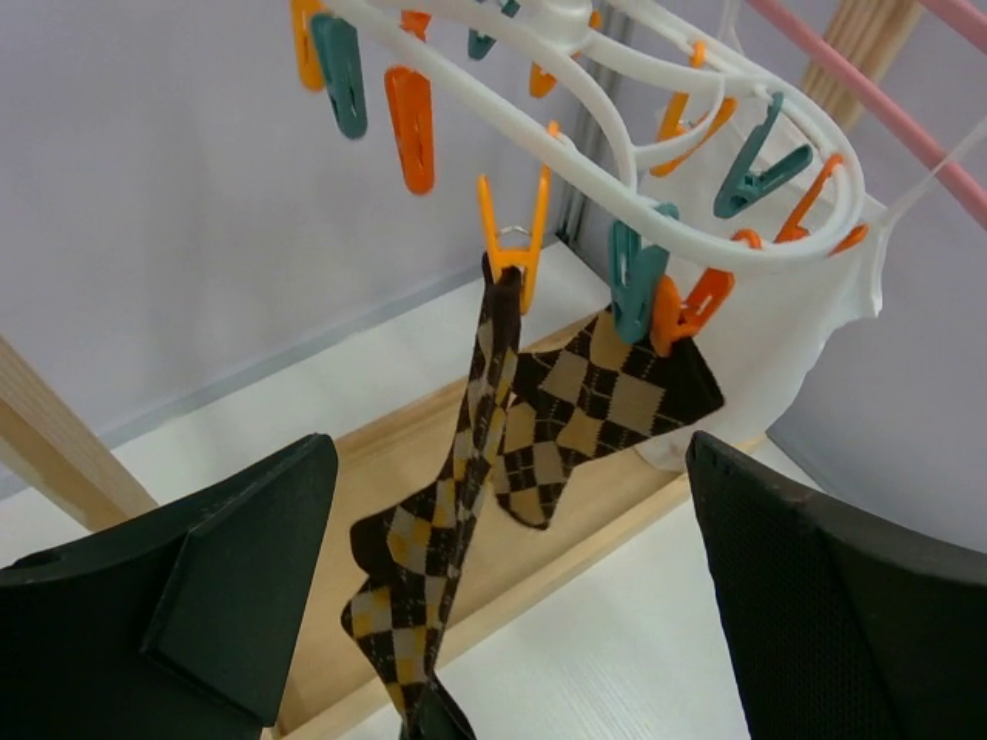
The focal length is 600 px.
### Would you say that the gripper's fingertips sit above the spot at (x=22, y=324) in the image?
No.

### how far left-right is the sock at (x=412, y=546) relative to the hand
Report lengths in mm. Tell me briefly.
Looks like 46 mm to the left.

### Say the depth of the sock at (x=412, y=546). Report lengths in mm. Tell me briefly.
Depth: 304 mm.

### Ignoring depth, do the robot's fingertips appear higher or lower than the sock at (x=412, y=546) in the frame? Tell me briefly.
In the frame, the robot's fingertips appear higher than the sock at (x=412, y=546).

